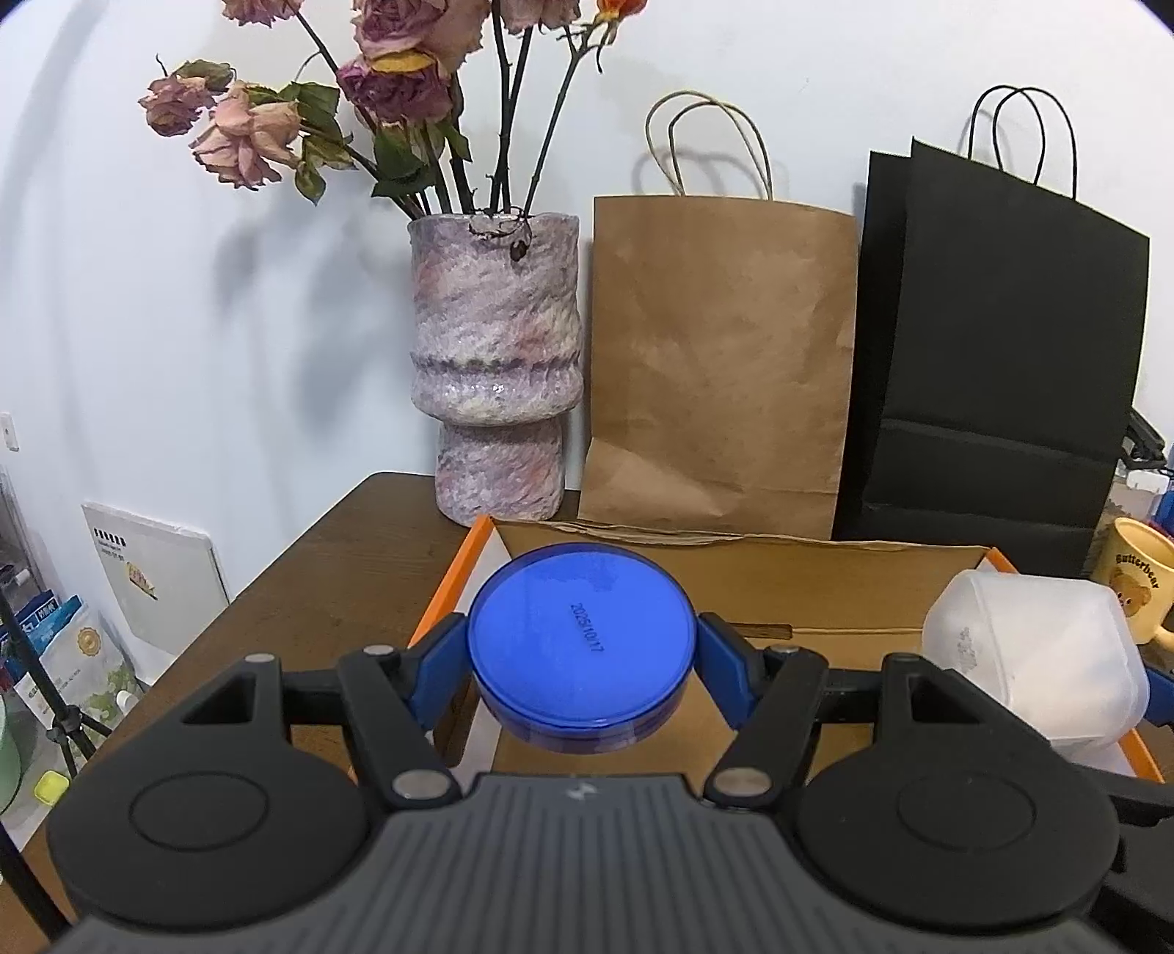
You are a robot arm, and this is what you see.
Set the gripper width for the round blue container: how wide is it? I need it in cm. About 5.8 cm.
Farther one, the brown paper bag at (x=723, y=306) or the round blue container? The brown paper bag.
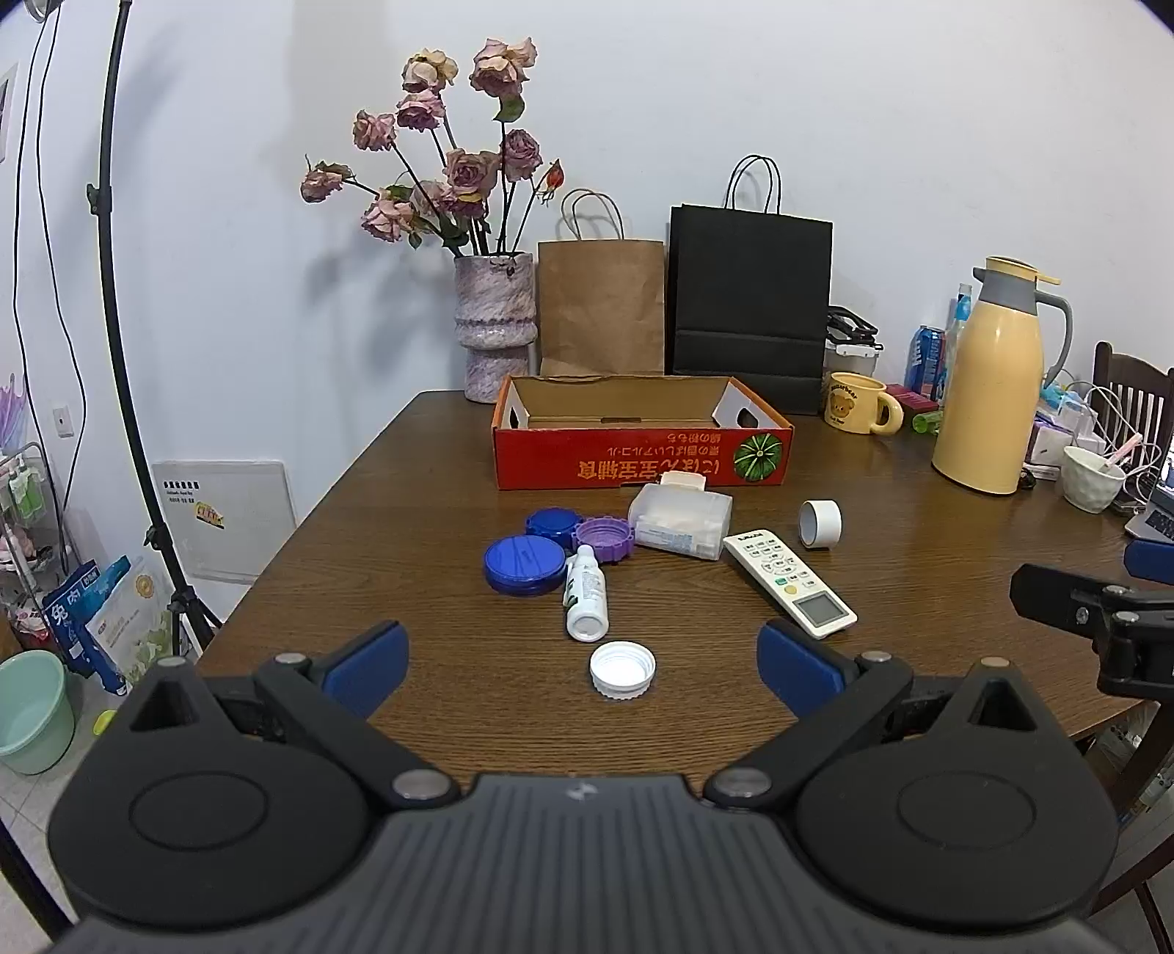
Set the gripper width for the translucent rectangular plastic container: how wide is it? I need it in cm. About 8.5 cm.
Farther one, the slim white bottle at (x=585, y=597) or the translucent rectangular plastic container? The translucent rectangular plastic container.
